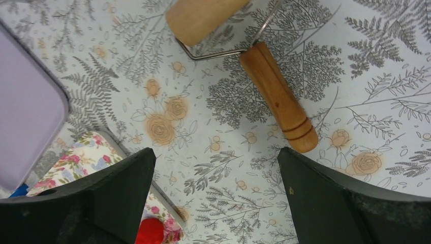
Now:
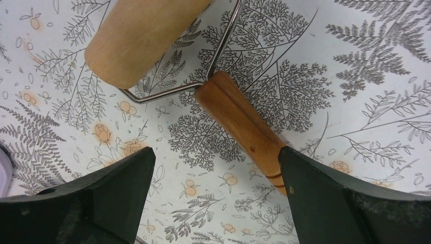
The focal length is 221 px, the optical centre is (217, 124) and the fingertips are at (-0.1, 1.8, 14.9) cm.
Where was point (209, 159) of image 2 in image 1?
[237, 118]
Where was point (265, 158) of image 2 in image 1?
[286, 113]
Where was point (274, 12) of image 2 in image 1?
[308, 4]
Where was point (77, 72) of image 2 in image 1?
[145, 34]
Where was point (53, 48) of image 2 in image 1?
[131, 13]
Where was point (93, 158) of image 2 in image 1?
[138, 109]
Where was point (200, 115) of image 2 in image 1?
[237, 79]
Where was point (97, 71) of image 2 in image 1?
[174, 28]
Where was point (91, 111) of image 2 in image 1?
[148, 67]
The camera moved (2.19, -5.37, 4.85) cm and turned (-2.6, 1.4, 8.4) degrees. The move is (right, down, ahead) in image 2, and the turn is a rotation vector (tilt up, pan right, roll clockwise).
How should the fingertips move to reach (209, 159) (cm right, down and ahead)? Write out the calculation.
Same point in image 1: (237, 118)
Lens distortion: small
With the camera's turn undone = (237, 118) rotated by (2.6, -1.4, -8.4) degrees = (230, 106)
Parallax in y = 106 − 159 = -53 px
Pixels from centre = 106 − 124 = -18 px
Depth = (focal length × move down − pixels from centre × move ahead) ÷ parallax = (221 × (-5.37) − (-18) × 4.85) ÷ (-53) = (-1186.77 − (-87.3)) ÷ (-53) = -1099.47 ÷ (-53) = 20.7 cm
Right of the camera = (x − centre x) × depth ÷ focal length = (209 − 217) × 20.7 ÷ 221 = -0.7 cm
Down from the camera = (y − centre y) × depth ÷ focal length = (159 − 124) × 20.7 ÷ 221 = 3.3 cm
Offset = (right, down, depth) − fingertips = (-0.7, 3.3, 20.7) − (-0.1, 1.8, 14.9) = (-0.6, 1.5, 5.8) cm
Between the fingers? no
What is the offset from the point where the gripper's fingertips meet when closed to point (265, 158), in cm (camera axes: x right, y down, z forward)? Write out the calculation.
Same point in image 1: (286, 113)
Lens distortion: small
With the camera's turn undone = (286, 113) rotated by (2.6, -1.4, -8.4) degrees = (277, 94)
Parallax in y = 94 − 158 = -64 px
Pixels from centre = 94 − 124 = -30 px
Depth = (focal length × move down − pixels from centre × move ahead) ÷ parallax = (221 × (-5.37) − (-30) × 4.85) ÷ (-64) = (-1186.77 − (-145.5)) ÷ (-64) = -1041.27 ÷ (-64) = 16.3 cm
Right of the camera = (x − centre x) × depth ÷ focal length = (265 − 217) × 16.3 ÷ 221 = 3.5 cm
Down from the camera = (y − centre y) × depth ÷ focal length = (158 − 124) × 16.3 ÷ 221 = 2.5 cm
Offset = (right, down, depth) − fingertips = (3.5, 2.5, 16.3) − (-0.1, 1.8, 14.9) = (3.6, 0.7, 1.4) cm
Between the fingers? maybe
